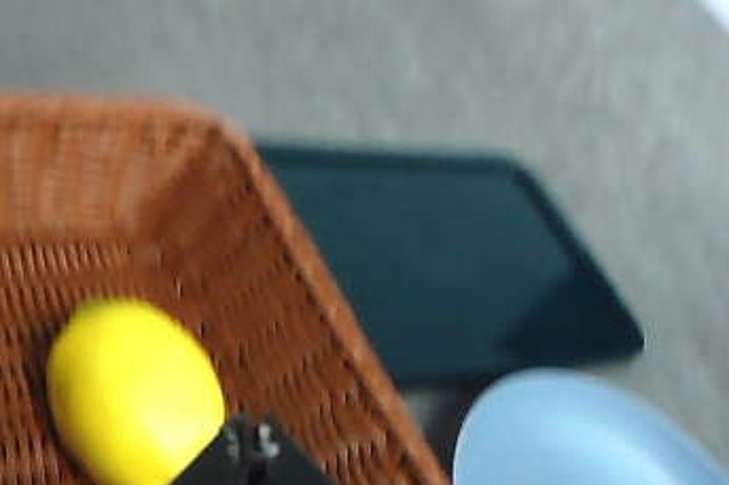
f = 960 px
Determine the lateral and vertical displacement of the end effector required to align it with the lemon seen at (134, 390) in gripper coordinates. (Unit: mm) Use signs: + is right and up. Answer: (-40, -86)
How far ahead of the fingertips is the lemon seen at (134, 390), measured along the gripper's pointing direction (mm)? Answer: 175
